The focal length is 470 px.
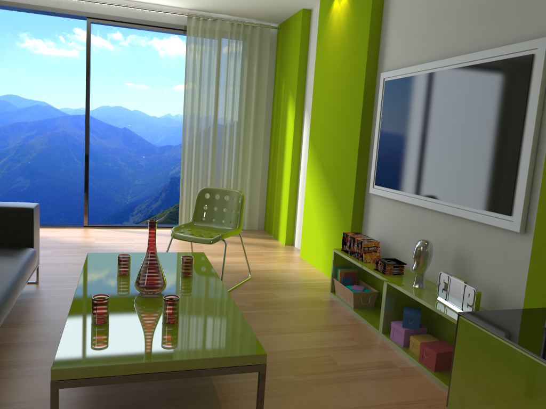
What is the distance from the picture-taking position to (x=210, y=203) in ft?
13.6

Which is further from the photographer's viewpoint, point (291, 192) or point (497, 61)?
point (291, 192)

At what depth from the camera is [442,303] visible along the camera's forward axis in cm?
261

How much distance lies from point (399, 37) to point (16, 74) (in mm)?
9678

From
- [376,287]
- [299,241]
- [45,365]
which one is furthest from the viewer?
[299,241]

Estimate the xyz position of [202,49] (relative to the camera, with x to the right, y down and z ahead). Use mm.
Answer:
(-842, -1847, 5638)

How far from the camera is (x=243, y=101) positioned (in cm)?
587

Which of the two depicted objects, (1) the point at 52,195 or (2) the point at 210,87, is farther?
(1) the point at 52,195

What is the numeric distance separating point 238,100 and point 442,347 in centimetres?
404

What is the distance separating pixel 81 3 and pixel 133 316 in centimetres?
440

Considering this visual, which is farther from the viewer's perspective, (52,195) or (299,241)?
(52,195)

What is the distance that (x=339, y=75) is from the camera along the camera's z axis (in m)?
4.19

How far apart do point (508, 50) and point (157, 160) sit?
33.5ft

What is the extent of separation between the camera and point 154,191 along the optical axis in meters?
11.9

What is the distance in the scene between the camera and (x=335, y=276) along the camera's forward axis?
12.5ft

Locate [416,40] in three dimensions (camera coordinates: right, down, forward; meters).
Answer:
(0.99, -1.13, 3.26)

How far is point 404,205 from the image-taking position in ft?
11.0

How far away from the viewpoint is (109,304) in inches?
92.5

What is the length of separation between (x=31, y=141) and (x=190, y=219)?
677cm

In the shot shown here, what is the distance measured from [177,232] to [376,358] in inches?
72.9

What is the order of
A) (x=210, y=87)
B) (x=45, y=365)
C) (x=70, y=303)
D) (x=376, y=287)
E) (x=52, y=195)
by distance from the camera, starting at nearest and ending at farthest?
(x=45, y=365) < (x=70, y=303) < (x=376, y=287) < (x=210, y=87) < (x=52, y=195)

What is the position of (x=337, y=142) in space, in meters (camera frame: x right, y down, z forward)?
(0.57, -0.55, 4.19)

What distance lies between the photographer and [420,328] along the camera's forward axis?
2891mm
